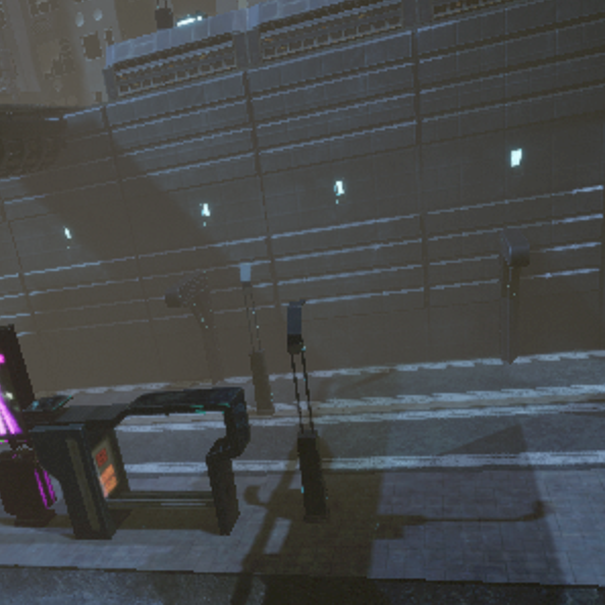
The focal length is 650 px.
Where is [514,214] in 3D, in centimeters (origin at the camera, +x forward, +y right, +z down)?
(2613, 738, -279)

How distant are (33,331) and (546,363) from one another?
2269 cm

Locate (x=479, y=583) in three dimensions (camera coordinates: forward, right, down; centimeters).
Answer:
(1364, 374, 602)

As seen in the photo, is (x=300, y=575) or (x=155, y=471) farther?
(x=155, y=471)

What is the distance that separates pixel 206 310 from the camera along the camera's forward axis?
28.0 metres

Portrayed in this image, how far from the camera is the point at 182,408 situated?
51.3 ft

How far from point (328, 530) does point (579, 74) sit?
57.5 feet

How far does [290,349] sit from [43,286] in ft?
60.9

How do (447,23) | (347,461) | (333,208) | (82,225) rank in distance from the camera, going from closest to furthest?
(347,461), (447,23), (333,208), (82,225)

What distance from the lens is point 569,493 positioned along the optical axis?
55.1ft

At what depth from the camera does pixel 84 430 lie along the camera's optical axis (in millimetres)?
16179

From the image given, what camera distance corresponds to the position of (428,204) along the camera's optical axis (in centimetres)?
2671

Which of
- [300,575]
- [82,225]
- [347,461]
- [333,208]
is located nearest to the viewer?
[300,575]

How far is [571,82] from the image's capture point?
24993 mm

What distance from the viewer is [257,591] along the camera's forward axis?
47.3ft

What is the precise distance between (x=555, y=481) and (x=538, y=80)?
14045 millimetres

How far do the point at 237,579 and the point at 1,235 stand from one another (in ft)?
72.3

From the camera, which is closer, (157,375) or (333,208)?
(333,208)

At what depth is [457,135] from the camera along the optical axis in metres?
25.8

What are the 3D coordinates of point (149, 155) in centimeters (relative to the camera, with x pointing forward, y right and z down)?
(2774, -641, -575)

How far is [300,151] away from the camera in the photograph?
2679 centimetres

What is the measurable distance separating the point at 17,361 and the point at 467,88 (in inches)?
704

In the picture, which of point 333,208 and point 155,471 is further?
point 333,208
